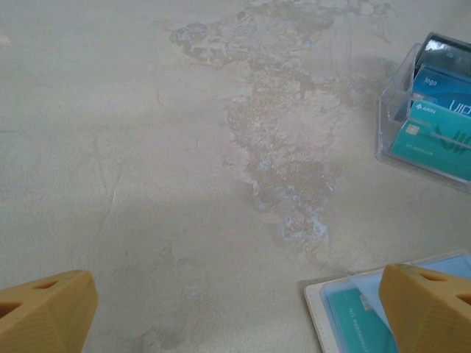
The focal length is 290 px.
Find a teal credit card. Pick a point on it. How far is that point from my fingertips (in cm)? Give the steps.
Where the fingertips would meet: pixel (235, 279), depth ≈ 9.4 cm
Teal credit card: pixel (434, 137), depth ≈ 27.6 cm
Ahead = object depth - fingertip depth = 27.6 - 9.4 = 18.2 cm
Right of the fingertips ≈ 19.6 cm
Down from the fingertips ≈ -7.0 cm
Distance = √(ahead² + right² + down²) = √(18.2² + 19.6² + (-7.0)²) = 27.6 cm
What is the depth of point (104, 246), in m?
0.201
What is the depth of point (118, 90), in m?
0.278
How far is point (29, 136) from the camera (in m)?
0.236
